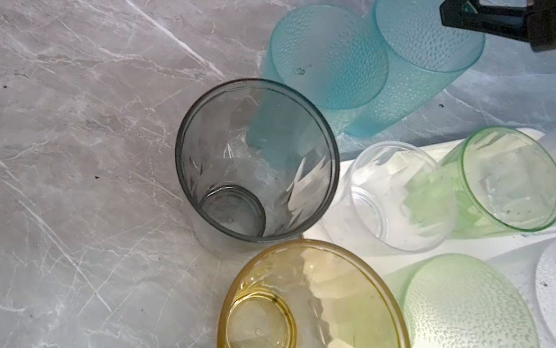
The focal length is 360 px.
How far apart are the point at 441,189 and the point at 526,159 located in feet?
0.267

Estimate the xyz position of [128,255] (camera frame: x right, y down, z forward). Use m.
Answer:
(-0.124, 0.063, 0.277)

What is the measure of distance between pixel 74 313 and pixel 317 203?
0.207 meters

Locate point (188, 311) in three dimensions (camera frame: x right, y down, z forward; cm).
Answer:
(-7.2, 10.2, 27.6)

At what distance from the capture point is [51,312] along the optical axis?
0.818ft

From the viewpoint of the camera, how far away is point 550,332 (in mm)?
228

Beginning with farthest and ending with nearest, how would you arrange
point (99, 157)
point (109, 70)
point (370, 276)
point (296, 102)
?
point (109, 70)
point (99, 157)
point (296, 102)
point (370, 276)

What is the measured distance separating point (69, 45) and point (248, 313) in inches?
11.57

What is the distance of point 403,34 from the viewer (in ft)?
0.905

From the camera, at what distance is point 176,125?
32.6 cm

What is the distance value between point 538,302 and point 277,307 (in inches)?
6.31

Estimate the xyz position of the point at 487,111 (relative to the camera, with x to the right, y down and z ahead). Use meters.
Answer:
(0.209, -0.060, 0.413)

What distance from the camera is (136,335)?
260 millimetres

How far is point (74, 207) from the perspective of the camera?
27.8cm

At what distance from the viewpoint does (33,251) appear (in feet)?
0.850

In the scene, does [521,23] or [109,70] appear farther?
[109,70]

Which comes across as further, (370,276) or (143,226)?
(143,226)

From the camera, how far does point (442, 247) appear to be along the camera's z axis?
0.343 meters

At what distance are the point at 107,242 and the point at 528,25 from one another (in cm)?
31.0

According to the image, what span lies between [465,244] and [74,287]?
335mm

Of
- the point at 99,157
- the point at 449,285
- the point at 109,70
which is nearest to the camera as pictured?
the point at 449,285

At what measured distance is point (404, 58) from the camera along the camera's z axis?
269 mm
